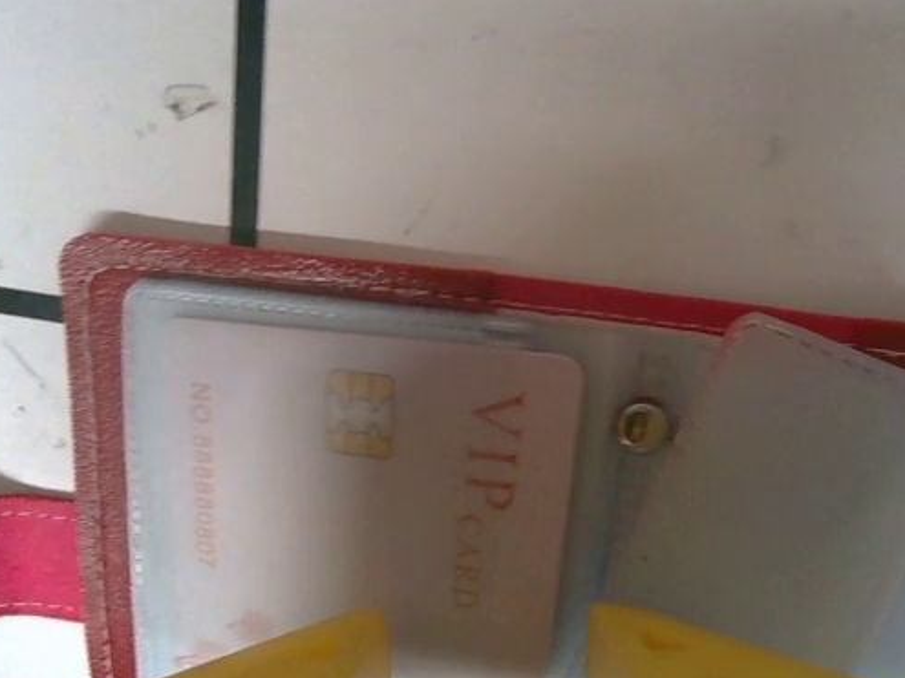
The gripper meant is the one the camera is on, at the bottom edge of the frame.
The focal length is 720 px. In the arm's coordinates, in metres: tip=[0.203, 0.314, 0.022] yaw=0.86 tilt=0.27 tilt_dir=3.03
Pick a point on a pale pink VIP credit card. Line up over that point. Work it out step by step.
Pale pink VIP credit card: at (436, 465)
Where the gripper would land: (491, 630)
Error right in the picture ≈ -0.006 m
Error up in the picture ≈ 0.024 m
Picture right, in the arm's axes = (cos(yaw), sin(yaw)) = (cos(0.86), sin(0.86)) = (0.652, 0.758)
Picture up, in the arm's axes = (-sin(yaw), cos(yaw)) = (-0.758, 0.652)
Move = error right · picture right + error up · picture up = -0.006 · (0.652, 0.758) + 0.024 · (-0.758, 0.652) = (-0.022, 0.011) m
Goal = tip + move = (0.203, 0.314) + (-0.022, 0.011) = (0.181, 0.325) m
Distance to move = √((-0.022)² + 0.011²) = 0.025 m
Lined up already (within 0.02 m)? 0.025 ≥ 0.02, so no
